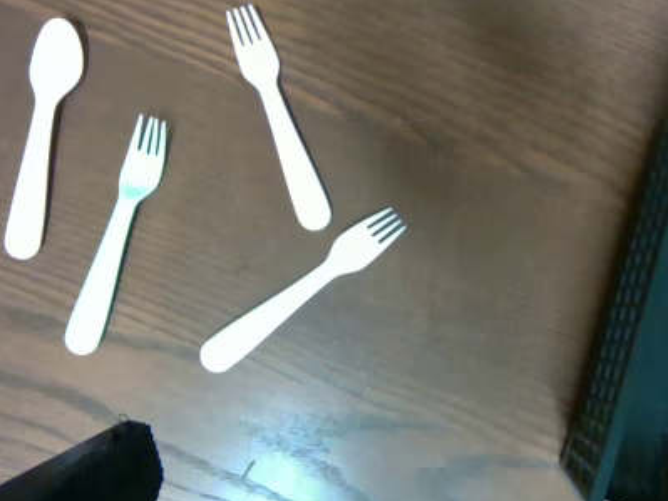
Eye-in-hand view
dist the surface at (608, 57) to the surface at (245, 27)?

260 mm

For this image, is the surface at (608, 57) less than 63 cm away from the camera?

Yes

